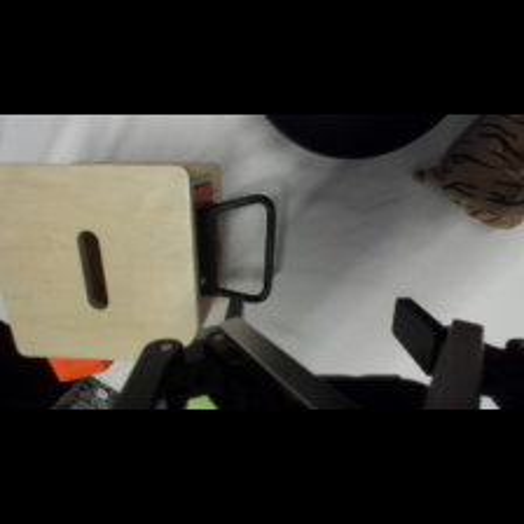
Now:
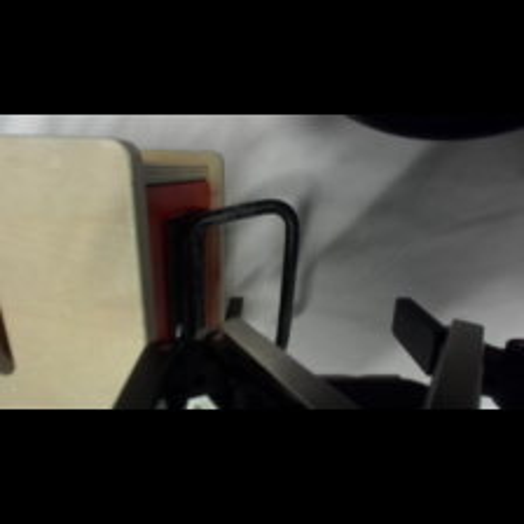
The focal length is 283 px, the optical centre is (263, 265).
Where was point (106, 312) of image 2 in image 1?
[171, 261]
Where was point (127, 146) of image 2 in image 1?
[187, 170]
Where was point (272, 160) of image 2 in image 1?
[252, 166]
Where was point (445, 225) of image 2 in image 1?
[364, 204]
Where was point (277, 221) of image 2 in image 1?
[261, 207]
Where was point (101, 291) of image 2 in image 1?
[169, 249]
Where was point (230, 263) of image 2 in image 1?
[227, 238]
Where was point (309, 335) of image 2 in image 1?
[284, 285]
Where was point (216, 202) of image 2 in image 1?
[216, 196]
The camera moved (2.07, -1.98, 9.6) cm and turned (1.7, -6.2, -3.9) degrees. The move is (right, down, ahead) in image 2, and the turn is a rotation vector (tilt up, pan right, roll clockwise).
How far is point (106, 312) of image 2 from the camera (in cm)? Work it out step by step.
Match in image 1: (171, 261)
Lens distortion: small
Without the rotation = (171, 261) rotated by (-1.7, 6.2, 3.9) degrees = (204, 264)
Parallax in x = 204 - 106 = 98 px
Pixels from centre = 204 - 263 = -59 px
Depth = (focal length · move right - pixels from centre · move ahead) / parallax = (283 · 2.07 - (-59) · 9.6) / 98 = (585.81 - (-566.4)) / 98 = 1152.21 / 98 = 11.8 cm
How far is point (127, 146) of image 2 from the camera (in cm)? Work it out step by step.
Match in image 1: (187, 170)
Lens distortion: small
Without the rotation = (187, 170) rotated by (-1.7, 6.2, 3.9) degrees = (226, 177)
Parallax in x = 226 - 127 = 99 px
Pixels from centre = 226 - 263 = -37 px
Depth = (focal length · move right - pixels from centre · move ahead) / parallax = (283 · 2.07 - (-37) · 9.6) / 99 = (585.81 - (-355.2)) / 99 = 941.01 / 99 = 9.5 cm
